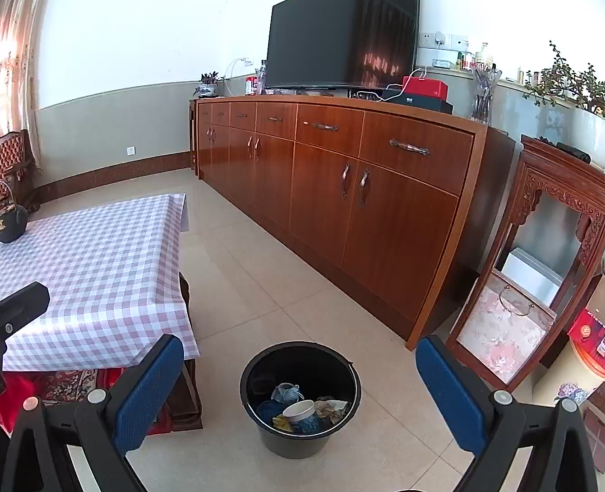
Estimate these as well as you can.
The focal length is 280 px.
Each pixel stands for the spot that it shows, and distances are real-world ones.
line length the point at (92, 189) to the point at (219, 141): 159.0 cm
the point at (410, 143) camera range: 73.0 cm
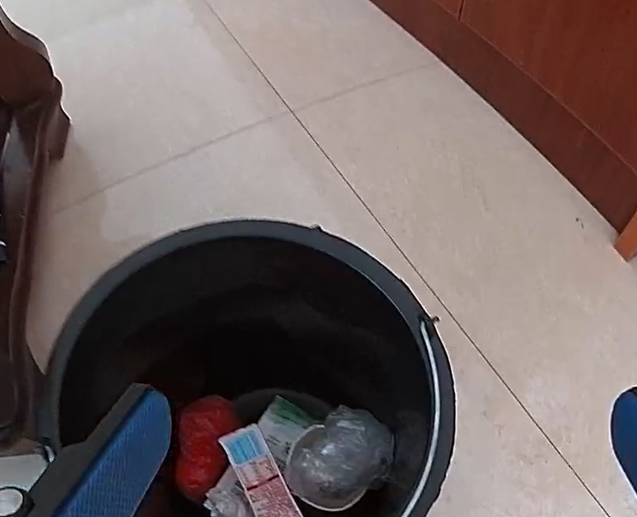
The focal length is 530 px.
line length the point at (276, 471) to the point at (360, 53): 69.0 cm
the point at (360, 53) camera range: 84.7 cm
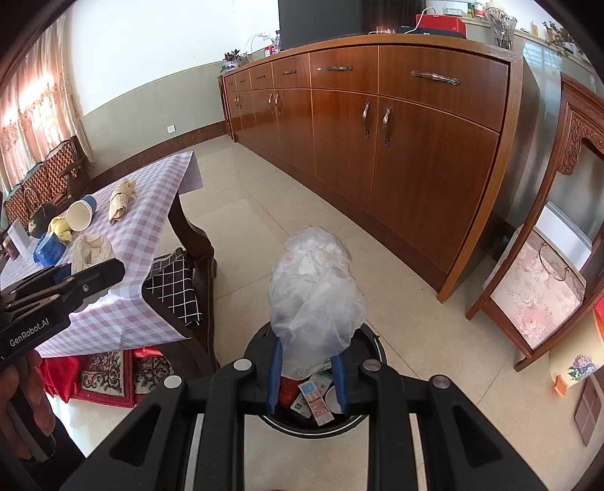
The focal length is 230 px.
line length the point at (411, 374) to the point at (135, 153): 312.2 cm
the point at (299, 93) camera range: 86.5 cm
